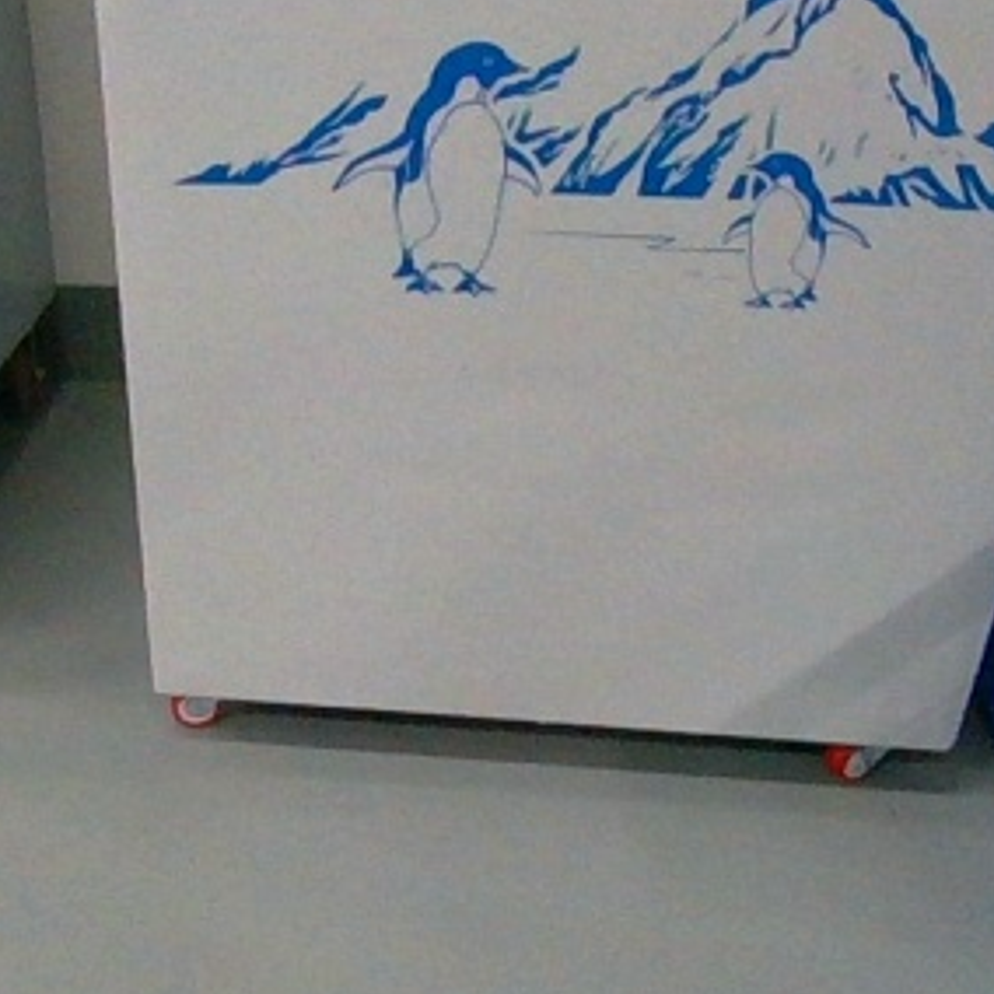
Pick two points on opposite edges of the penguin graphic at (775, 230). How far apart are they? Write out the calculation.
Physical size ≈ 6.3 cm
Opposite edges: (736, 180), (814, 279)
Apparent size = √((814 - 736)² + (279 - 180)²) = 126 px
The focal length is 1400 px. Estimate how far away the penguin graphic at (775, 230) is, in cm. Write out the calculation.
Depth = focal length · physical size / apparent size = 1400 · 6.3 / 126 = 70.0 cm
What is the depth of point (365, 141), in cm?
67.7
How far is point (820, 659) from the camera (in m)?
0.788
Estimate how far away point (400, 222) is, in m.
0.695
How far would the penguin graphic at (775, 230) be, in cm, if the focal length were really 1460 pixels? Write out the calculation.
Depth = focal length · physical size / apparent size = 1460 · 6.3 / 126 = 73.0 cm
